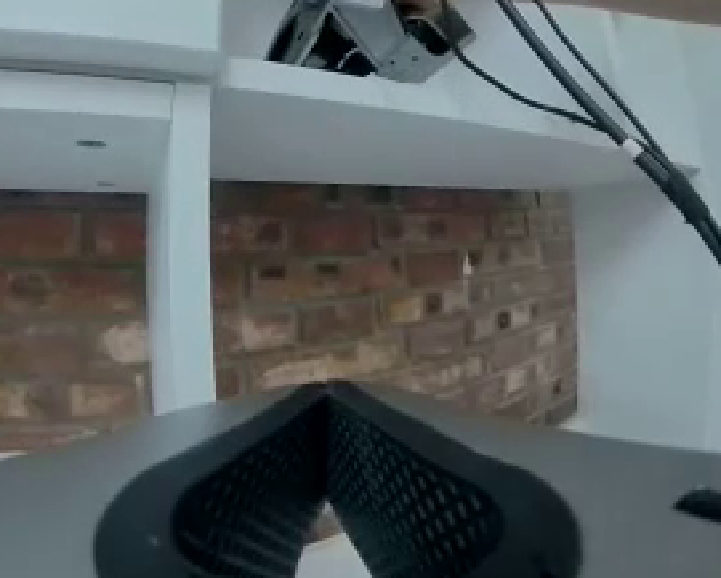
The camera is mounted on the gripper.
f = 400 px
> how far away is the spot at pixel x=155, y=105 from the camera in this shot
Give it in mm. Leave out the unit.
130
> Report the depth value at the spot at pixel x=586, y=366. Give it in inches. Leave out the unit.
29.3
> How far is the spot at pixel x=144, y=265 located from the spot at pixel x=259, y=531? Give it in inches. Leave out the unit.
15.5
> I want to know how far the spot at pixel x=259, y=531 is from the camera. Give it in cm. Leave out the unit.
8.7
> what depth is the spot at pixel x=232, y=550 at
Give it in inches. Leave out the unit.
3.0
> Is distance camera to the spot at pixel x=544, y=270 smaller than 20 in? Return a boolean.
false
